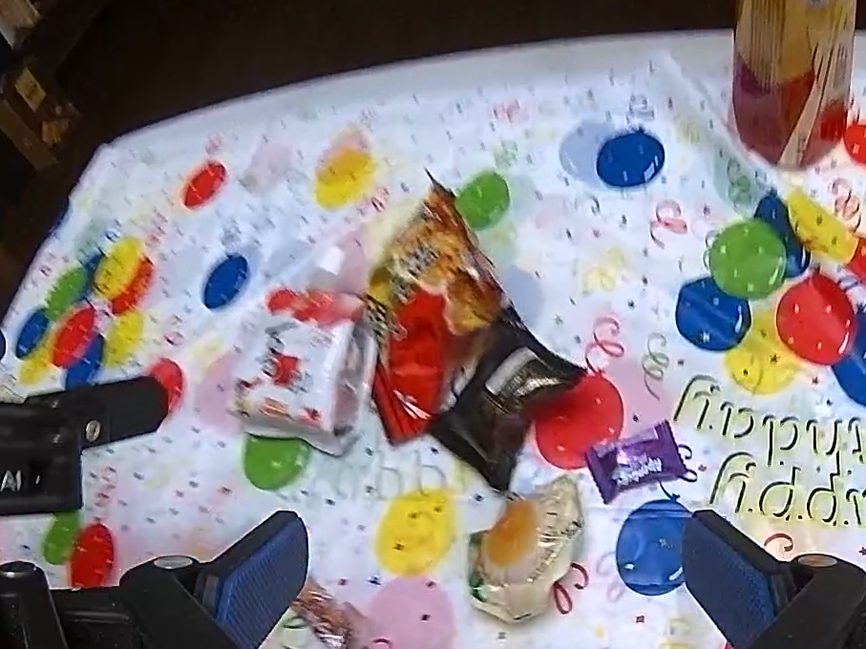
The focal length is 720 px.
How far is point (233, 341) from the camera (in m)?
0.422
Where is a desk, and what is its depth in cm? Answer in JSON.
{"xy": [836, 192], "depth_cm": 37.6}
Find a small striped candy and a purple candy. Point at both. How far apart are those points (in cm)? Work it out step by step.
Small striped candy: at (332, 618), depth ≈ 31.9 cm
Purple candy: at (637, 458), depth ≈ 32.2 cm
Gap across the image ≈ 16.3 cm
Depth gap = 32.2 - 31.9 = 0.3 cm
Total distance = √(gap across the image² + depth gap²) = √(16.3² + 0.3²) = 16.3 cm
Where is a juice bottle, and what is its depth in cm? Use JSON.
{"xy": [794, 11], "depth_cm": 30.1}
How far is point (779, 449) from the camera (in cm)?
31.2
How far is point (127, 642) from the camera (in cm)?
7.6
